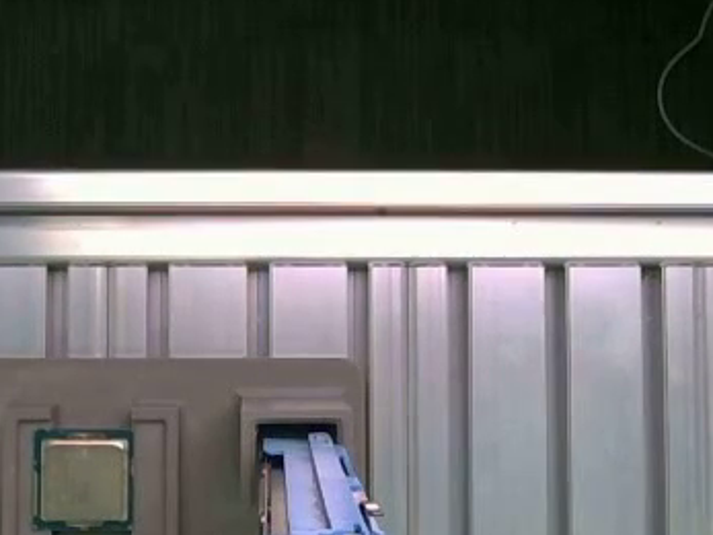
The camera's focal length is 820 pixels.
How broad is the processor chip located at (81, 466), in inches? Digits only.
1.4
